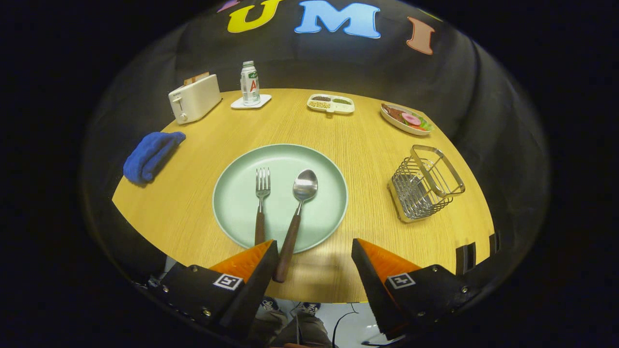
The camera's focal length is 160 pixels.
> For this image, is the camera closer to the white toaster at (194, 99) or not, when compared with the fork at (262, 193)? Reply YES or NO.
NO
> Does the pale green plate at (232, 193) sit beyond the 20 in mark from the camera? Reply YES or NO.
NO
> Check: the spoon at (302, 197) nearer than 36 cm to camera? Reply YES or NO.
YES
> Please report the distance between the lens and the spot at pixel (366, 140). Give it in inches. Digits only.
14.4
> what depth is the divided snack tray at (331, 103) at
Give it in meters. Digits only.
0.474
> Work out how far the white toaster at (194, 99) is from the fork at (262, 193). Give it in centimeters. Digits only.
46.7
